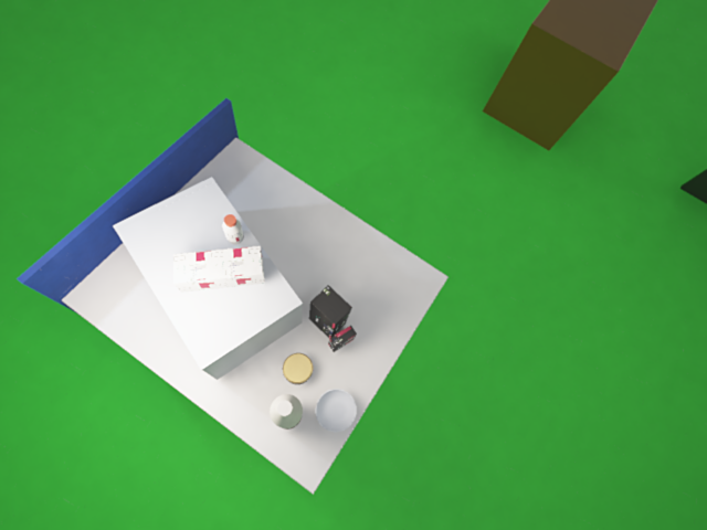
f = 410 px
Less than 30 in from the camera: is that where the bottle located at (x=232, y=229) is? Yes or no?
No
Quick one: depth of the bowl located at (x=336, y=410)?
About 44.8 in
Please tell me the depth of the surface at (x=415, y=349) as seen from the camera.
About 77.3 in
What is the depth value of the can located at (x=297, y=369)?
About 44.8 in
